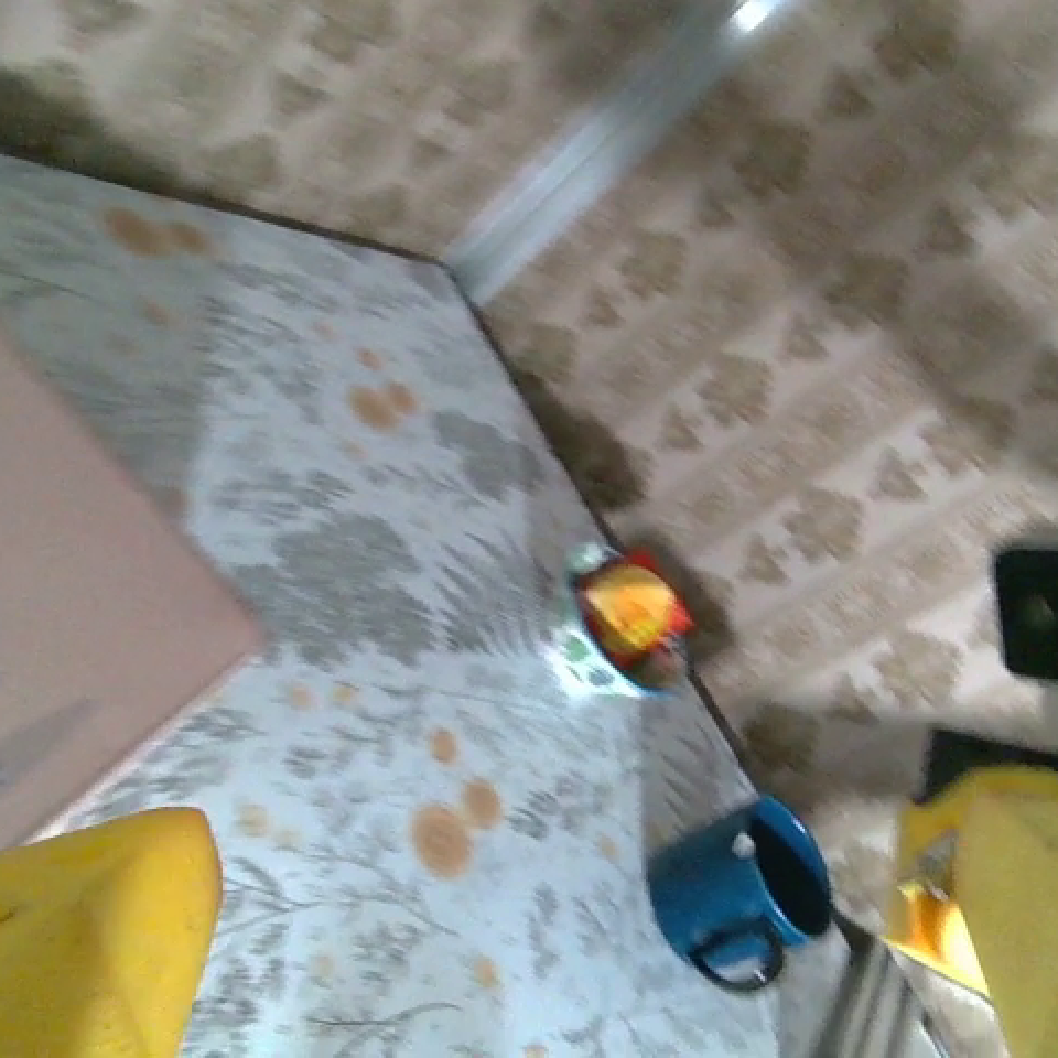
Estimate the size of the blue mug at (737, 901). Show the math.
True size ~ 11.3 cm
Edge pixels: (669, 942), (818, 853)
Size in the image = sqrt((818 - 669)**2 + (942 - 853)**2) = 174 px
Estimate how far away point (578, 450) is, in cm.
84.4
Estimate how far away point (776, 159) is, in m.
0.722
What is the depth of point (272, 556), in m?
0.466
